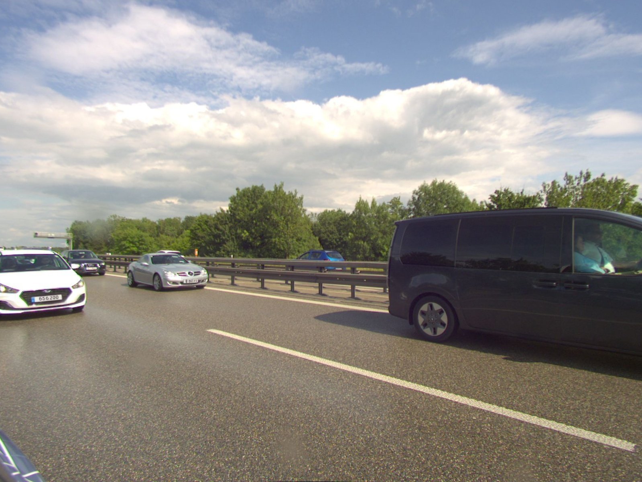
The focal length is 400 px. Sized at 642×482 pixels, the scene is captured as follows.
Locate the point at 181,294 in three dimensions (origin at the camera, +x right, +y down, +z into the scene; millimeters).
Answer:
(-4585, 1703, 13027)

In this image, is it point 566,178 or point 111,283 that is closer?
point 111,283

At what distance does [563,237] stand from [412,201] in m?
39.7

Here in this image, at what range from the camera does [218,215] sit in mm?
63674

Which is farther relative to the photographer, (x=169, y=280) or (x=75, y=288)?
(x=169, y=280)

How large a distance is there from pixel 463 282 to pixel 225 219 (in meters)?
59.2

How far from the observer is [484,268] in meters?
5.52

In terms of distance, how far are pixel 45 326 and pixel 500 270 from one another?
8105 mm

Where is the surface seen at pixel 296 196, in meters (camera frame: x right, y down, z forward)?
(-3.38, -6.03, 55.34)

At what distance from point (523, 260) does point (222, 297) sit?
8.66 meters

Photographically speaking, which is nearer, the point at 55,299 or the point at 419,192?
the point at 55,299

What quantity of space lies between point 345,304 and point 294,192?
45.8 metres

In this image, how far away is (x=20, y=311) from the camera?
8.67 metres

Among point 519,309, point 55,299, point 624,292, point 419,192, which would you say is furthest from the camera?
point 419,192

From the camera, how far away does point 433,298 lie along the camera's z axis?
6.11 meters

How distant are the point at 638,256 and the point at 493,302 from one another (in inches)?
66.1

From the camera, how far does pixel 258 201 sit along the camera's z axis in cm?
6303

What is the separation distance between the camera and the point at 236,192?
6490 cm

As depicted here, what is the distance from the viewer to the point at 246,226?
62.0 metres

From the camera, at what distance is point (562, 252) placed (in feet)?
16.4

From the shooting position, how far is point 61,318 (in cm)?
863

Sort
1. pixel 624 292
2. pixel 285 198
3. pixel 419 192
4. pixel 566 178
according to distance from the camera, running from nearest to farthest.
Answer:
pixel 624 292 → pixel 566 178 → pixel 419 192 → pixel 285 198

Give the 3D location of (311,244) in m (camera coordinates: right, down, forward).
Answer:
(-1.41, 0.58, 61.47)
